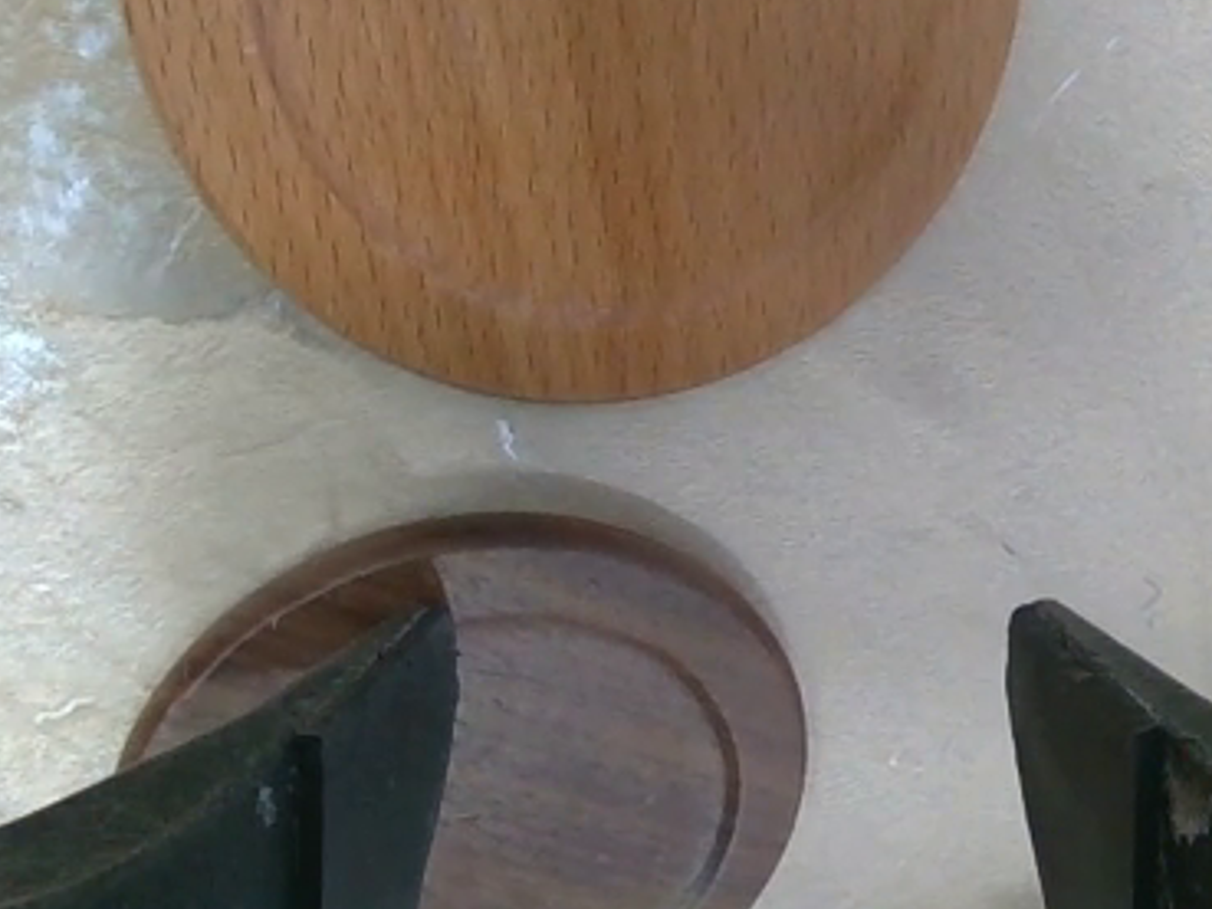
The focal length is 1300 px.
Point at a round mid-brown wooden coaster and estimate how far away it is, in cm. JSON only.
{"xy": [573, 21], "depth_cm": 12.7}
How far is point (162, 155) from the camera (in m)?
0.126
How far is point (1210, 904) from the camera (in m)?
0.086
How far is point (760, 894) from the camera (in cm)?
19.4
